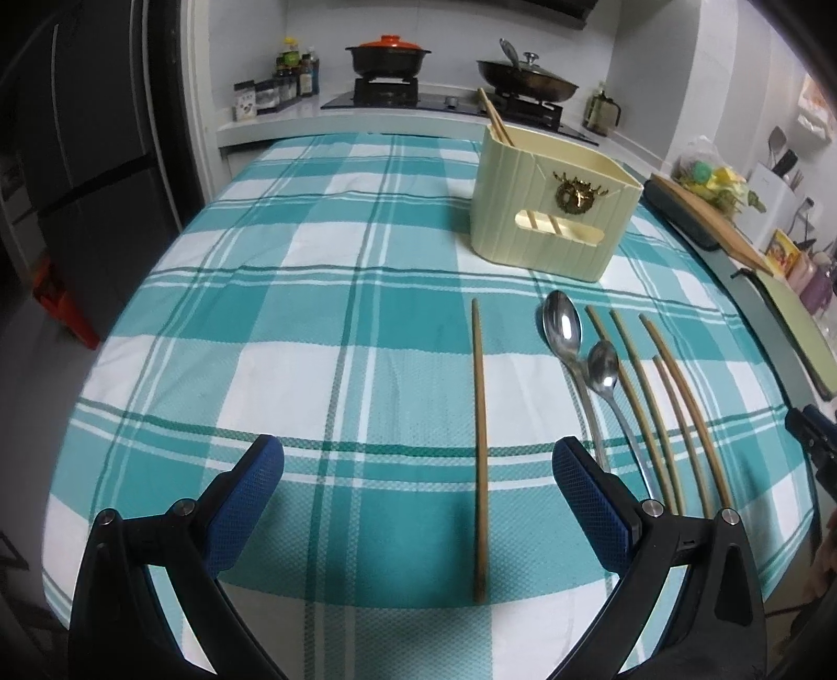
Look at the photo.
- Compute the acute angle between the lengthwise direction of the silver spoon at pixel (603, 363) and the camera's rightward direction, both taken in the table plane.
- 78 degrees.
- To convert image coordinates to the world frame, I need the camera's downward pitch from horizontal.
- 50 degrees.
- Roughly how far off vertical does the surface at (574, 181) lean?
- 6 degrees.
